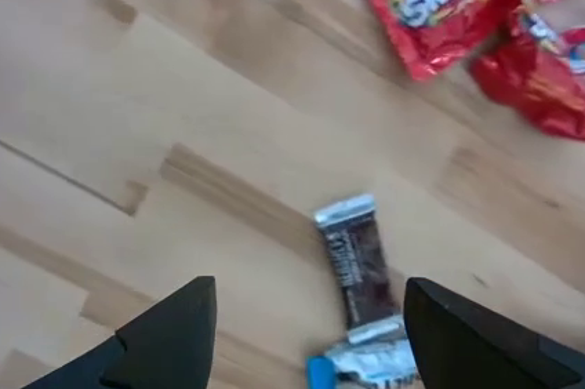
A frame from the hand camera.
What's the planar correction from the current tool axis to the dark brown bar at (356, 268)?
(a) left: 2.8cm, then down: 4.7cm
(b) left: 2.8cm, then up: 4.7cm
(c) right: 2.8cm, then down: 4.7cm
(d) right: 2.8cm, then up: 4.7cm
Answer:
c
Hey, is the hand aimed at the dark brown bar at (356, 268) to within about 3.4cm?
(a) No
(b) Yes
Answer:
a
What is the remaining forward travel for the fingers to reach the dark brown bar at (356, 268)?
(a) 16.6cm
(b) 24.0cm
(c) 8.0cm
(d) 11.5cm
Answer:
d
